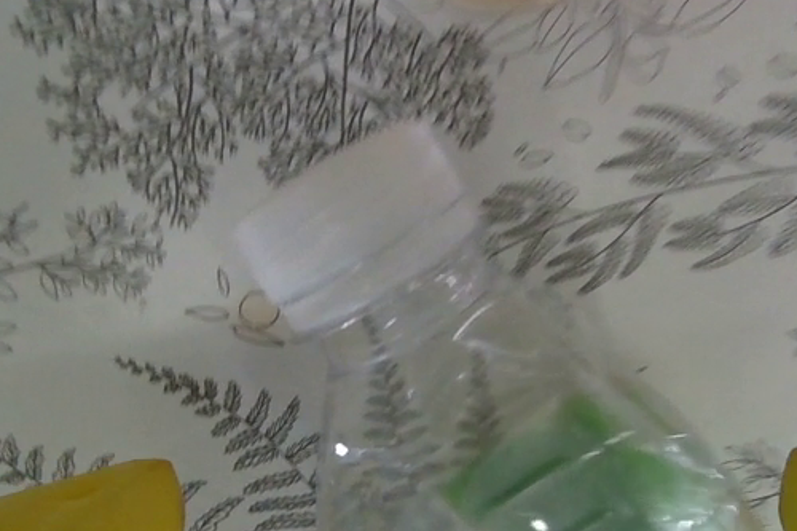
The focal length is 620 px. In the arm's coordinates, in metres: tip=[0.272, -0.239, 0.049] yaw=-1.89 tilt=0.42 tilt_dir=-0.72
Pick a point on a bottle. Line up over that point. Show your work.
Bottle: at (432, 527)
Spot straight below the gripper: (449, 421)
Offset right in the picture ≈ -0.004 m
Offset up in the picture ≈ -0.018 m
Picture right, in the arm's axes = (cos(yaw), sin(yaw)) = (cos(-1.89), sin(-1.89)) = (-0.314, -0.949)
Picture up, in the arm's axes = (-sin(yaw), cos(yaw)) = (0.949, -0.314)
Move = offset right · picture right + offset up · picture up = -0.004 · (-0.314, -0.949) + (-0.018) · (0.949, -0.314) = (-0.016, 0.009) m
Goal = tip + move = (0.272, -0.239) + (-0.016, 0.009) = (0.256, -0.230) m
Length of the move = √((-0.016)² + 0.009²) = 0.018 m
Lined up before moving (within 0.02 m)? 0.018 < 0.02, so yes
